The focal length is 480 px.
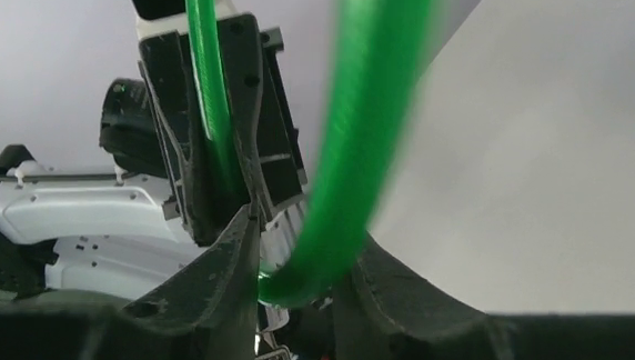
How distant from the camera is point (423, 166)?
0.632 metres

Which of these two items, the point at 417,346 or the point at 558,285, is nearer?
the point at 417,346

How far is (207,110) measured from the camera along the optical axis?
191 mm

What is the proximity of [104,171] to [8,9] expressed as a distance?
15.31 inches

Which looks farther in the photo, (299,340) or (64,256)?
(299,340)

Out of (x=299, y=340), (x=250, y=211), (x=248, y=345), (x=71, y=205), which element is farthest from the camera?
(x=299, y=340)

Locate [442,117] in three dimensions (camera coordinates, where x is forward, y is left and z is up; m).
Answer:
(0.645, -0.167, 0.085)

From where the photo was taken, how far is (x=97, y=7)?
64.6 cm

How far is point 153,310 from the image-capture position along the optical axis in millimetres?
72

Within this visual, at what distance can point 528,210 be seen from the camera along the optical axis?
18.42 inches

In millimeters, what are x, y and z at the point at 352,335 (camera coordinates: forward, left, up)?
(96, -7, -31)

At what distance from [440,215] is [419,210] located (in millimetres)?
37

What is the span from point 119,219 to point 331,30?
1.556 feet

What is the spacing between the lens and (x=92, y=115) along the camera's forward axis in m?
0.720

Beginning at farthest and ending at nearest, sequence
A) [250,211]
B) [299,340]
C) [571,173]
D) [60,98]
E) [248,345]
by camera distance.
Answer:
1. [60,98]
2. [299,340]
3. [571,173]
4. [250,211]
5. [248,345]

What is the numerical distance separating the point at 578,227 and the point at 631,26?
0.217 m

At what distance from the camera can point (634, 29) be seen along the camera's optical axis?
46.7 cm

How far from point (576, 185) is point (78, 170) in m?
0.448

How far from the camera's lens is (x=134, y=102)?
0.319 metres

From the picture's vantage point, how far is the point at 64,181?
40.3 centimetres

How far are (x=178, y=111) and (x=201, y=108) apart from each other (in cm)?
2.0

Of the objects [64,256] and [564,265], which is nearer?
[564,265]

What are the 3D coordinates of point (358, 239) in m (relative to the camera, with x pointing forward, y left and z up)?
(0.099, -0.008, -0.012)
